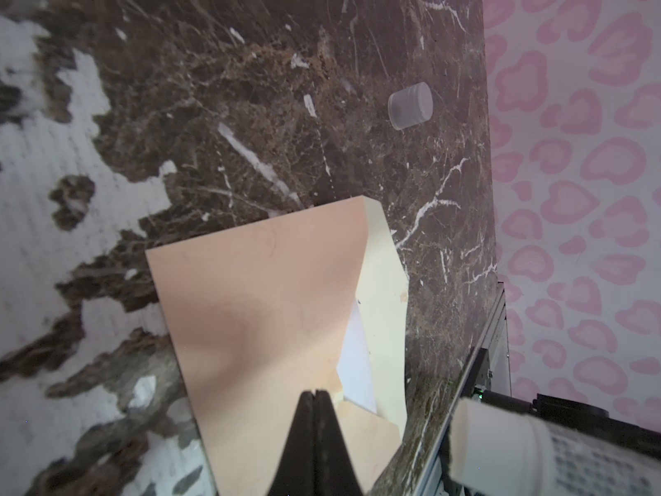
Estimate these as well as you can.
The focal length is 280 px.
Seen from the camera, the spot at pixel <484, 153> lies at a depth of 47 centimeters.
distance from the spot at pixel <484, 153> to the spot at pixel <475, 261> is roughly 18 centimeters
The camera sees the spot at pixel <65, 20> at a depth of 7 centimeters.
